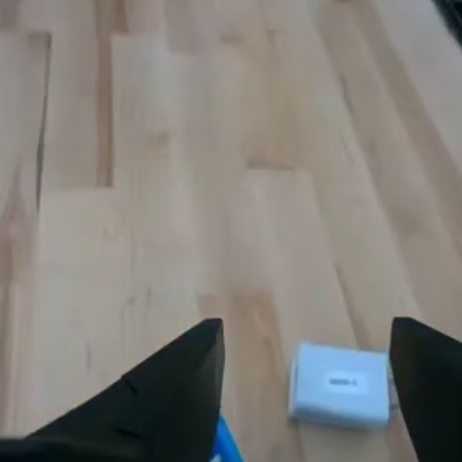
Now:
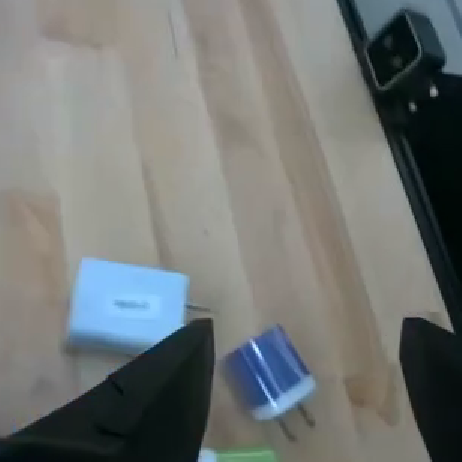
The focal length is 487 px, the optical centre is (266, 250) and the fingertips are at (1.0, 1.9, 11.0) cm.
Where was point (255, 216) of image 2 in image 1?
[436, 296]
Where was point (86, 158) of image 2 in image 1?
[289, 258]
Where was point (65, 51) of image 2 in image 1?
[266, 175]
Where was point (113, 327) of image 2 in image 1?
[329, 402]
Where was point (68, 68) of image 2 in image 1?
[269, 189]
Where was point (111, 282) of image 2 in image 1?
[325, 364]
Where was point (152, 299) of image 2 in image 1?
[359, 376]
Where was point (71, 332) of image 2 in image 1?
[295, 407]
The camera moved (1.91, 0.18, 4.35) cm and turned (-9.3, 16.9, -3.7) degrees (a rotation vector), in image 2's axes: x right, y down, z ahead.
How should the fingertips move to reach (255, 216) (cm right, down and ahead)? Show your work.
In image 1: (436, 296)
Lens distortion: small
With the camera's turn undone = (436, 296) rotated by (9.3, -16.9, 3.7) degrees = (285, 222)
Shift in x = 285 - 255 = 30 px
Pixels from centre = 285 - 266 = 19 px
Depth = (focal length * move right - pixels from centre * move ahead) / shift = (487 * 1.91 - 19 * 4.35) / 30 = (930.17 - 82.65) / 30 = 847.52 / 30 = 28.3 cm
Right of the camera = (x - centre x) * depth / focal length = (255 - 266) * 28.3 / 487 = -0.6 cm
Down from the camera = (y - centre y) * depth / focal length = (216 - 250) * 28.3 / 487 = -2.0 cm
From the fingertips = (right, down, depth) - fingertips = (-0.6, -2.0, 28.3) - (1.0, 1.9, 11.0) = (-1.6, -3.9, 17.3) cm
Between the fingers? no
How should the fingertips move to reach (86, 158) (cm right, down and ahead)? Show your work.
In image 1: (289, 258)
Lens distortion: small
With the camera's turn undone = (289, 258) rotated by (9.3, -16.9, 3.7) degrees = (144, 174)
Shift in x = 144 - 86 = 58 px
Pixels from centre = 144 - 266 = -122 px
Depth = (focal length * move right - pixels from centre * move ahead) / shift = (487 * 1.91 - (-122) * 4.35) / 58 = (930.17 - (-530.7)) / 58 = 1460.87 / 58 = 25.2 cm
Right of the camera = (x - centre x) * depth / focal length = (86 - 266) * 25.2 / 487 = -9.3 cm
Down from the camera = (y - centre y) * depth / focal length = (158 - 250) * 25.2 / 487 = -4.8 cm
From the fingertips = (right, down, depth) - fingertips = (-9.3, -4.8, 25.2) - (1.0, 1.9, 11.0) = (-10.3, -6.7, 14.2) cm
Between the fingers? no
